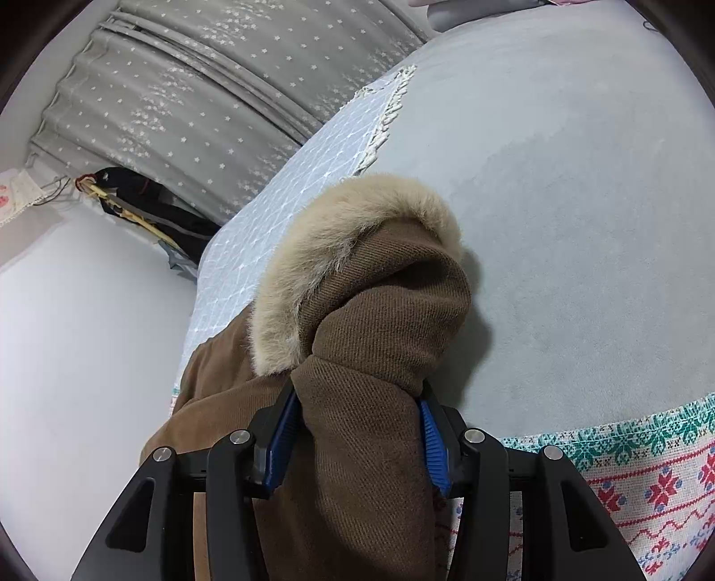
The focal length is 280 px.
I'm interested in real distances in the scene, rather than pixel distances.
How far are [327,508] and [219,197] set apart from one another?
6.293 ft

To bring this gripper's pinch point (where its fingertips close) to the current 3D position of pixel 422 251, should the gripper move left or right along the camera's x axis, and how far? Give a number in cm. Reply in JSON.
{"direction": "right", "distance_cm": 2.3}

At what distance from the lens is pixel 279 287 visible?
0.107 m

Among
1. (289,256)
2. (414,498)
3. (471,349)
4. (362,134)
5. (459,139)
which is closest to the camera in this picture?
(414,498)

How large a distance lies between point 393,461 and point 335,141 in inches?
25.91

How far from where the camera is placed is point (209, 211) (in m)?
1.569

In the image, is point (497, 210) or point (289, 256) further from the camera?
point (497, 210)

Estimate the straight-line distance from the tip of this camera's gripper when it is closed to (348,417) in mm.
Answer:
42

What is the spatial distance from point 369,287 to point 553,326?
0.302ft

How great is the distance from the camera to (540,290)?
12.3 centimetres

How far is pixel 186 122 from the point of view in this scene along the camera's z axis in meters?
1.167

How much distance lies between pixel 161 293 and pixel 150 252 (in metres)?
0.379

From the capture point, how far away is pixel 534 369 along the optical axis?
4.28 inches

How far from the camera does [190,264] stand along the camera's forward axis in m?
1.643

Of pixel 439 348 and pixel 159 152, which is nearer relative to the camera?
pixel 439 348

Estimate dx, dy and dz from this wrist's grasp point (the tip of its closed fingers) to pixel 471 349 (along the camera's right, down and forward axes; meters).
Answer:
(0.058, -0.018, 0.008)

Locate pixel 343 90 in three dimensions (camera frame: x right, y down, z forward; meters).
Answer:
(-0.104, -1.476, 1.382)

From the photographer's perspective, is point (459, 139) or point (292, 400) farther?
point (459, 139)

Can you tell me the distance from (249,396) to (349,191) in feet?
0.378

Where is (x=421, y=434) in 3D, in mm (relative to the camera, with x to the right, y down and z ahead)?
(23, 43, 92)

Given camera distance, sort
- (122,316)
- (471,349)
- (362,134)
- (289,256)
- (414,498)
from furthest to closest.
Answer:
(122,316) → (362,134) → (471,349) → (289,256) → (414,498)

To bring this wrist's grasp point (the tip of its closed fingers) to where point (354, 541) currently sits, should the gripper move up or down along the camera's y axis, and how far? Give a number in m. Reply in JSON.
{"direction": "down", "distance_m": 0.041}

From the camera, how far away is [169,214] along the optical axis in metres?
1.400

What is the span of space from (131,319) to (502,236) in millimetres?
1793

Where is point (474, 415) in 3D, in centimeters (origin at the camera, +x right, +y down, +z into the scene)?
(5.6, 4.8, 11.9)

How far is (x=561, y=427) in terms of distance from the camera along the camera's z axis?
0.087 metres

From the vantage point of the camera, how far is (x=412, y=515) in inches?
3.01
